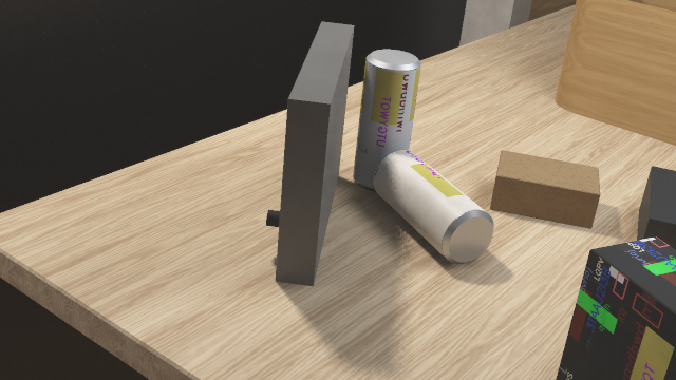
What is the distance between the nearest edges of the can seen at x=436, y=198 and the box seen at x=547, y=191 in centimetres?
6 centimeters.

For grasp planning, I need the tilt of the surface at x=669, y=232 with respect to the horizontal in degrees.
90 degrees.

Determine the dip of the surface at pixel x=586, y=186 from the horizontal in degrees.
1 degree.

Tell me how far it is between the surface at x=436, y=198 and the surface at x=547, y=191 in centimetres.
14 centimeters.

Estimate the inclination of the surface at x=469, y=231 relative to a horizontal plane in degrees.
90 degrees.

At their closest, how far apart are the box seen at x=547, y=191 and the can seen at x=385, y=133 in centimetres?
9 centimeters.

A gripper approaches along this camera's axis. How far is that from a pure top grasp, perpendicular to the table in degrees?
63 degrees.

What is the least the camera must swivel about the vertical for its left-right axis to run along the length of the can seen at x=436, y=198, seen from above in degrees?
64 degrees.

